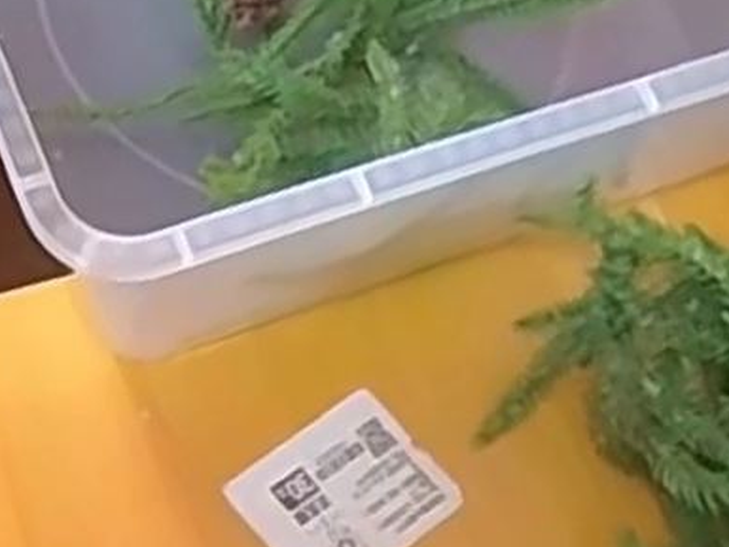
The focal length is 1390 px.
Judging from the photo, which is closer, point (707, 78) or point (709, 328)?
point (707, 78)

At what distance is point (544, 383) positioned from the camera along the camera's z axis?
1.460 ft

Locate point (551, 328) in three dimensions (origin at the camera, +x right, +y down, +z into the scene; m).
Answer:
(0.059, 0.018, 0.448)

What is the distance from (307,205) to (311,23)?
0.486 ft

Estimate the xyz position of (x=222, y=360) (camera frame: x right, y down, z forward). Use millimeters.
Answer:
(-45, 28, 443)

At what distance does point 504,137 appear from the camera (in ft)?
1.079

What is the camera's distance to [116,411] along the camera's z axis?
0.426m

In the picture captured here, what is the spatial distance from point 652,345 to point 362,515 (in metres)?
0.102

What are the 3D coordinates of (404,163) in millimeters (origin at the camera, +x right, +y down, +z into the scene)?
(9, -25, 321)

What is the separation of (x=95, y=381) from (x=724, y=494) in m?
0.188

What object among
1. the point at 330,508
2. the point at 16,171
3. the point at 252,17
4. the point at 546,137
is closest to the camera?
the point at 16,171

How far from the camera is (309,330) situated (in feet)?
1.489

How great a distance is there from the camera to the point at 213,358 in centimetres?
44.3

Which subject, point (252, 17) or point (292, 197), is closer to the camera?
point (292, 197)

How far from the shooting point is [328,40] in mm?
454

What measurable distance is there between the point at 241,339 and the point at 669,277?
5.25 inches

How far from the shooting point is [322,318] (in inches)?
17.96

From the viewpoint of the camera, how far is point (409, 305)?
1.520ft

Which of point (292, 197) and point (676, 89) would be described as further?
point (676, 89)

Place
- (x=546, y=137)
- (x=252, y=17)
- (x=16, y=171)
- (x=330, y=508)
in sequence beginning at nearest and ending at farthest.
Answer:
(x=16, y=171)
(x=546, y=137)
(x=330, y=508)
(x=252, y=17)

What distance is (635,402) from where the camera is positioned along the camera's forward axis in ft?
1.396

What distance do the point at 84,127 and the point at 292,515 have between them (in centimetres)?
14.7

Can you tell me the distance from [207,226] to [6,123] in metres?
0.051
